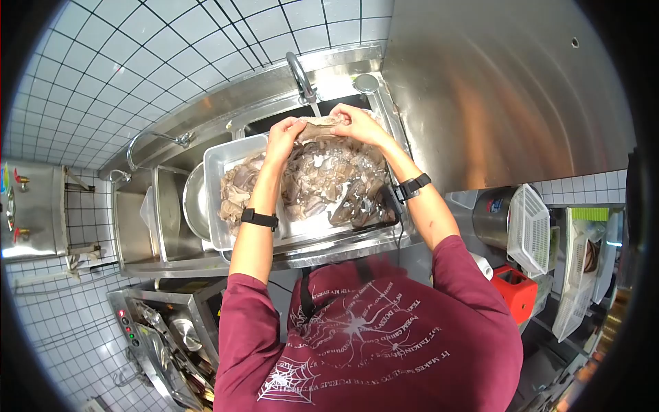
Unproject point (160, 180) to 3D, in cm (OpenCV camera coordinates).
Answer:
(-72.5, -9.4, 75.6)

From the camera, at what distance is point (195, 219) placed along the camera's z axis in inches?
34.83

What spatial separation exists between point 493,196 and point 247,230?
1.420 m

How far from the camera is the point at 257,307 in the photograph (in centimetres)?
30.4

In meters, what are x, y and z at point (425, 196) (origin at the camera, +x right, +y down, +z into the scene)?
(0.204, -0.010, 0.372)

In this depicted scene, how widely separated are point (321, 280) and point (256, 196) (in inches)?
10.37

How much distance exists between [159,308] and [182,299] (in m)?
0.384

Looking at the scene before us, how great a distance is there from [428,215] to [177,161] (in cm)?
107.1

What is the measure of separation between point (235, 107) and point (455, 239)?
782 mm

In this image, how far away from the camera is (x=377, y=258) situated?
55.7 centimetres

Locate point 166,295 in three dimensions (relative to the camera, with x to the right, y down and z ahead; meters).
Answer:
(-0.758, 0.468, 0.759)

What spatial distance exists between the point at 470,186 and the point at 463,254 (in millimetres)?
160

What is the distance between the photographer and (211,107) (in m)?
0.637

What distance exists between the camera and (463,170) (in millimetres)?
375

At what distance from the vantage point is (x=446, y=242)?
1.112ft

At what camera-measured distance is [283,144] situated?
0.399m

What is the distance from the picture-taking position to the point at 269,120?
700 mm

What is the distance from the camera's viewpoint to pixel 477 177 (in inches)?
13.96
